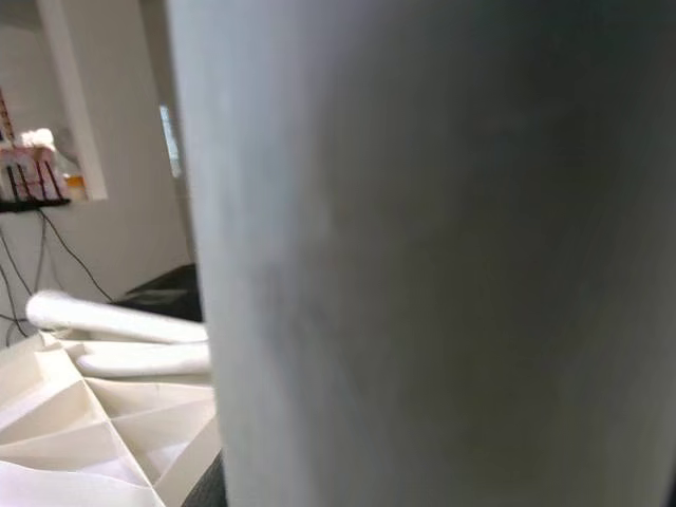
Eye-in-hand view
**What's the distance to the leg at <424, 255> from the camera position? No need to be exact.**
Around 76 mm.

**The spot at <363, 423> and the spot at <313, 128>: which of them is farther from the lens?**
The more distant is the spot at <363, 423>.

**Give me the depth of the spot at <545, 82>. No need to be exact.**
The spot at <545, 82> sits about 71 mm away.

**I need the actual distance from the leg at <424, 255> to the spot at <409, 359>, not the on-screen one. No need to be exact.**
Around 20 mm, point to point.

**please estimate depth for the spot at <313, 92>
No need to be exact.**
Its depth is about 70 mm.

